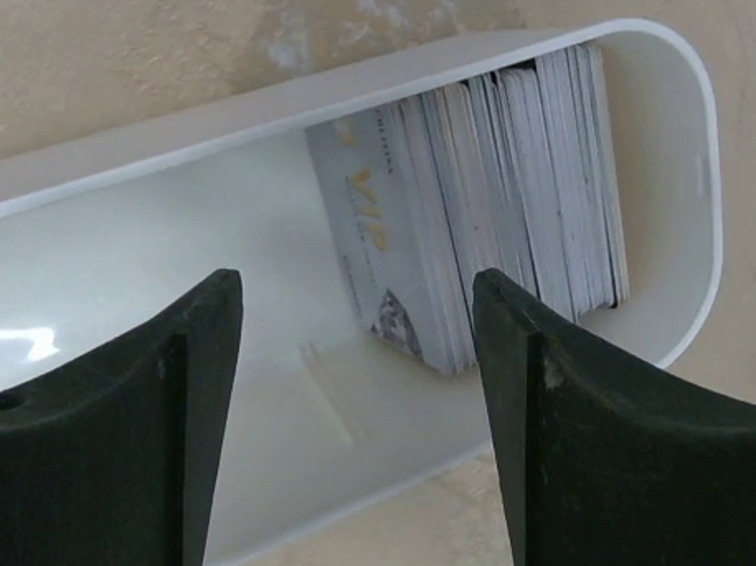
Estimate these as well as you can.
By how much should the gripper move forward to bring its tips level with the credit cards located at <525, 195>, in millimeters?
Something like 39 millimeters.

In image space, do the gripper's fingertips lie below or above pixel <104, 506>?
In the picture, the gripper's fingertips are above pixel <104, 506>.

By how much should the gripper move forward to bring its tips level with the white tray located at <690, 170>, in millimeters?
Something like 42 millimeters.

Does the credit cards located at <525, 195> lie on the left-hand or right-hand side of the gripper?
It's right for the credit cards located at <525, 195>.

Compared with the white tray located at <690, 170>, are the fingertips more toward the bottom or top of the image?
The fingertips are nearer the bottom of the image than the white tray located at <690, 170>.

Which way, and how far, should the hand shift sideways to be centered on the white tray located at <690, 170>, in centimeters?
About 9.5 centimeters right, I think.

